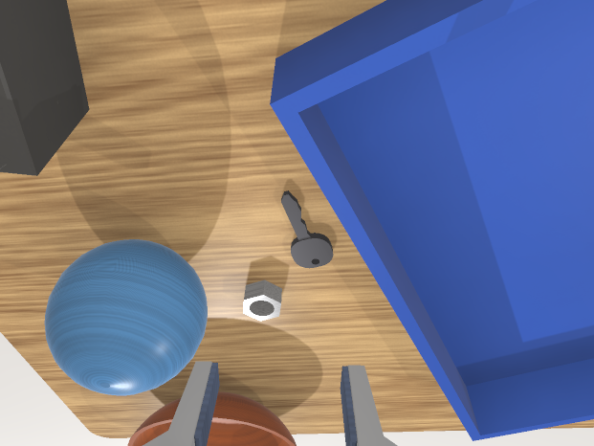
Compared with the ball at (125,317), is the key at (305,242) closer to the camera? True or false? false
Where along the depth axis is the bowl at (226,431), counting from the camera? 0.340 metres
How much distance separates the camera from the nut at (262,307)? 0.237 metres
